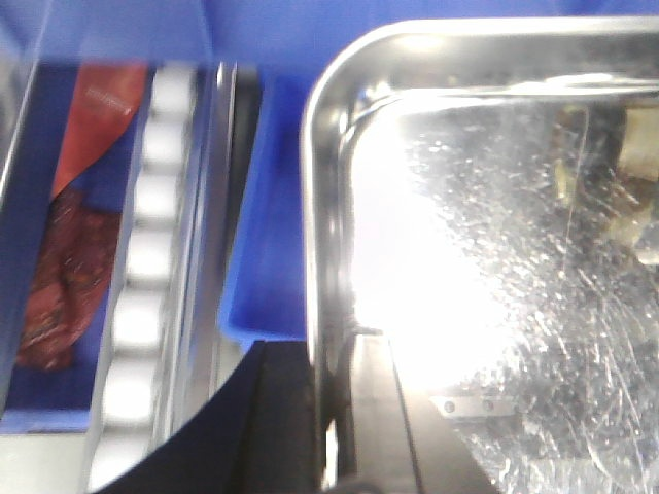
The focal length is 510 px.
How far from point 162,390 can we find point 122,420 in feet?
0.079

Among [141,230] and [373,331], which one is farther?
[141,230]

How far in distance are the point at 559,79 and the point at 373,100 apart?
6.0cm

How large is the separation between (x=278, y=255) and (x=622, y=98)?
0.422 metres

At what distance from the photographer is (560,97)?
168 millimetres

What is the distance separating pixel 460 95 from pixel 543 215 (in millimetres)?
47

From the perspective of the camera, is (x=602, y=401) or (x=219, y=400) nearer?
(x=219, y=400)

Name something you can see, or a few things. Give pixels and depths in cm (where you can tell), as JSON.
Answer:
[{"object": "blue bin", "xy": [273, 247], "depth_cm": 55.2}, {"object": "white roller strip", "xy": [144, 257], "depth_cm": 29.4}, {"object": "silver tray", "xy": [494, 206], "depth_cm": 16.4}, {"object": "red packet", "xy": [93, 144]}]

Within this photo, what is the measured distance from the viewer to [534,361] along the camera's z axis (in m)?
0.154

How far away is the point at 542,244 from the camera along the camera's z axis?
0.162 meters

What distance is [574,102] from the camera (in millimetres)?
168

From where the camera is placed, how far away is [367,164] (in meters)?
0.163

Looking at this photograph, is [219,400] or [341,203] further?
[341,203]

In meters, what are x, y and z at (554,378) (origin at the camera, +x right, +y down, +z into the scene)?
(0.071, 0.046, 0.153)

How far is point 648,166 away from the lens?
0.539 ft

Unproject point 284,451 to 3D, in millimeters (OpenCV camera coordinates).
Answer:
(-5, 37, 83)

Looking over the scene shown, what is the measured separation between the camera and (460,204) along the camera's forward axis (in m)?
0.164

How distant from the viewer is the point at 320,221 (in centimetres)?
14.1
